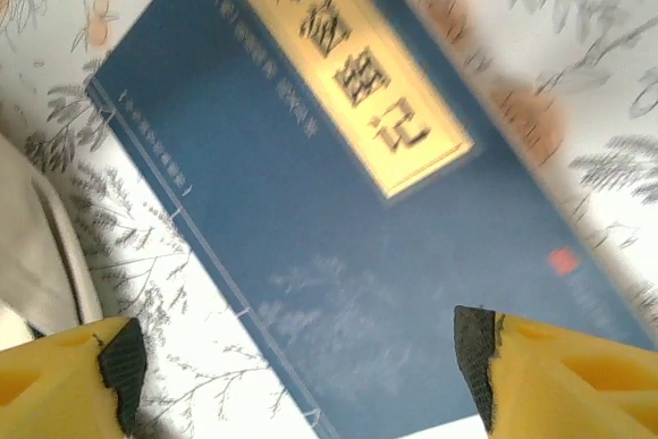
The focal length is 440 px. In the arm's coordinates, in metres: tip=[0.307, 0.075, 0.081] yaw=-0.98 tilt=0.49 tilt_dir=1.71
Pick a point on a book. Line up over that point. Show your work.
Book: pixel (348, 194)
Going straight down, the gripper lands at: (380, 235)
Error right in the picture ≈ -0.011 m
Error up in the picture ≈ 0.014 m
Picture right, in the arm's axes = (cos(yaw), sin(yaw)) = (cos(-0.98), sin(-0.98)) = (0.557, -0.830)
Picture up, in the arm's axes = (-sin(yaw), cos(yaw)) = (0.830, 0.557)
Move = error right · picture right + error up · picture up = -0.011 · (0.557, -0.830) + 0.014 · (0.830, 0.557) = (0.005, 0.017) m
Goal = tip + move = (0.307, 0.075) + (0.005, 0.017) = (0.312, 0.092) m
Distance to move = √(0.005² + 0.017²) = 0.018 m
Lined up already (within 0.02 m)? 0.018 < 0.02, so yes
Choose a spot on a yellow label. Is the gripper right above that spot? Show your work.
Yellow label: pixel (342, 44)
Going straight down, the gripper lands at: (380, 235)
Error right in the picture ≈ -0.013 m
Error up in the picture ≈ 0.062 m
Picture right, in the arm's axes = (cos(yaw), sin(yaw)) = (cos(-0.98), sin(-0.98)) = (0.557, -0.830)
Picture up, in the arm's axes = (-sin(yaw), cos(yaw)) = (0.830, 0.557)
Move = error right · picture right + error up · picture up = -0.013 · (0.557, -0.830) + 0.062 · (0.830, 0.557) = (0.044, 0.045) m
Goal = tip + move = (0.307, 0.075) + (0.044, 0.045) = (0.351, 0.120) m
Distance to move = √(0.044² + 0.045²) = 0.063 m
Lined up (within 0.02 m)? 0.063 ≥ 0.02, so no
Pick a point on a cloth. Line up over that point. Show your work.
Cloth: pixel (8, 266)
Going straight down, the gripper lands at: (380, 235)
Error right in the picture ≈ -0.145 m
Error up in the picture ≈ -0.022 m
Picture right, in the arm's axes = (cos(yaw), sin(yaw)) = (cos(-0.98), sin(-0.98)) = (0.557, -0.830)
Picture up, in the arm's axes = (-sin(yaw), cos(yaw)) = (0.830, 0.557)
Move = error right · picture right + error up · picture up = -0.145 · (0.557, -0.830) + (-0.022) · (0.830, 0.557) = (-0.099, 0.108) m
Goal = tip + move = (0.307, 0.075) + (-0.099, 0.108) = (0.208, 0.183) m
Distance to move = √((-0.099)² + 0.108²) = 0.147 m
Lined up already (within 0.02 m)? 0.147 ≥ 0.02, so no
